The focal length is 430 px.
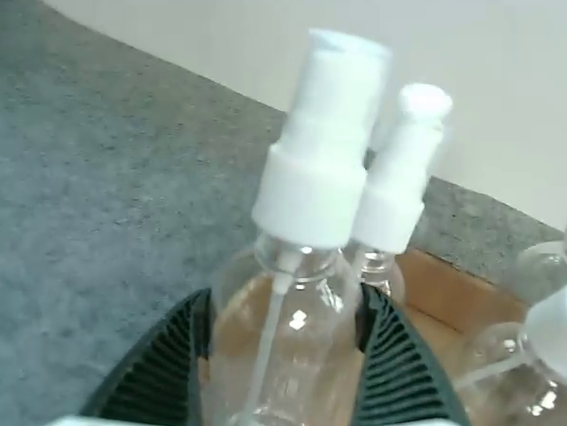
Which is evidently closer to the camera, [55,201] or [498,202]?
[55,201]

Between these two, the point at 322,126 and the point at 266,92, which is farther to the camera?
the point at 266,92

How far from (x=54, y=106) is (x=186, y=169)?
5.61 inches

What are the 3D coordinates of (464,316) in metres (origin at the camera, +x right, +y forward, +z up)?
(0.104, 0.241, -0.059)

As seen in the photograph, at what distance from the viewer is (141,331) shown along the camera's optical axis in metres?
0.23

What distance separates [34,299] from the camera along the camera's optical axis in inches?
9.19

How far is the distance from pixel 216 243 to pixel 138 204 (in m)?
0.07

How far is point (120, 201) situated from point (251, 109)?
0.17 metres

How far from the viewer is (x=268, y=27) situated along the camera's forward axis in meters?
0.40

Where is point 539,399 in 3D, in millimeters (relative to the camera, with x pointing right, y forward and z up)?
(79, 128, -57)

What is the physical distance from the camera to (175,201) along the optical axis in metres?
0.31

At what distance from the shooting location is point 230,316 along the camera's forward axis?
111 mm

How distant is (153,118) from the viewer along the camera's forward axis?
1.268 feet

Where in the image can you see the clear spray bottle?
[291,369]

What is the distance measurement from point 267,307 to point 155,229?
193 millimetres

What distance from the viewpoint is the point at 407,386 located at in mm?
86

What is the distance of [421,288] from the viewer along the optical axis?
25.0cm

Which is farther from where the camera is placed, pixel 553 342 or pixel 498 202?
pixel 498 202
